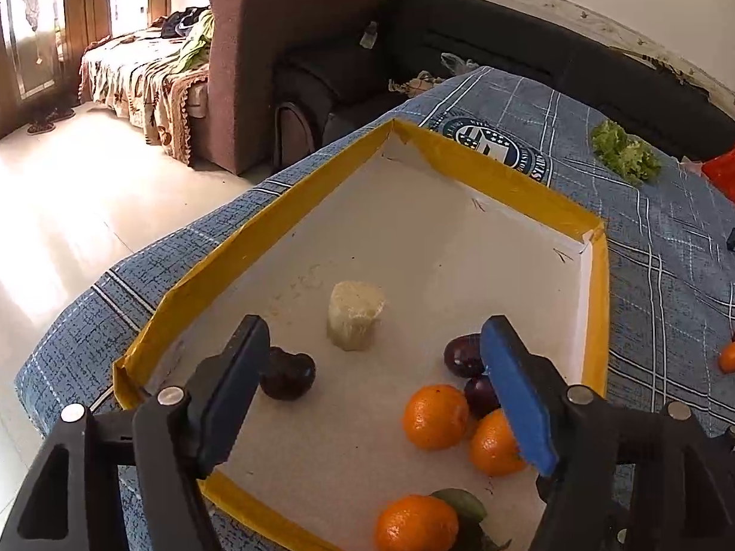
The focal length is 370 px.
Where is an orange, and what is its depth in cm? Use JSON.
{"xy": [415, 529], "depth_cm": 11.0}
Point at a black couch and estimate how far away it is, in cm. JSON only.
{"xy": [329, 86], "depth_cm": 121.3}
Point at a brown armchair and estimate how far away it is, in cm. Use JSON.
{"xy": [273, 2], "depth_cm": 107.2}
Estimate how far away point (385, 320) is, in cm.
22.5
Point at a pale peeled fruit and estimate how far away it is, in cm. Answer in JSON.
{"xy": [355, 305], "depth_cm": 19.2}
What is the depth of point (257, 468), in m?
0.142
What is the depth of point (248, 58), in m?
1.155
